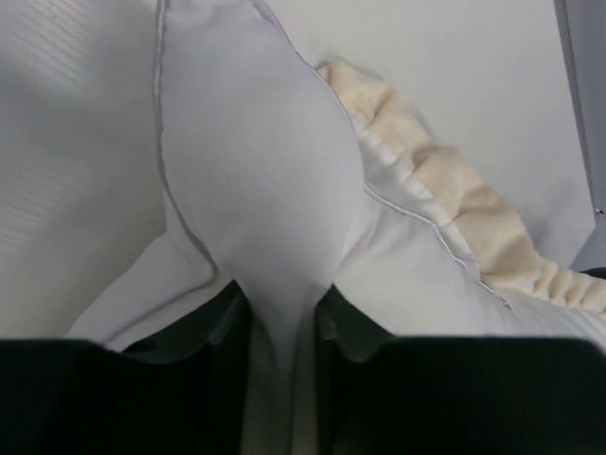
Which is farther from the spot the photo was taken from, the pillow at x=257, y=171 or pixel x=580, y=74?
pixel x=580, y=74
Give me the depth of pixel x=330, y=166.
13.5cm
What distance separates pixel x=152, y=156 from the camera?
20.8cm
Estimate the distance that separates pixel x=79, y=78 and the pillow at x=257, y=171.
11.2cm
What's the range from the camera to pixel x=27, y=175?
17.6cm
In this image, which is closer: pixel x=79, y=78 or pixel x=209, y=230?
pixel x=209, y=230
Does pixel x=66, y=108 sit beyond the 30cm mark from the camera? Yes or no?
no
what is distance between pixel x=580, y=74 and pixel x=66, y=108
59.1cm
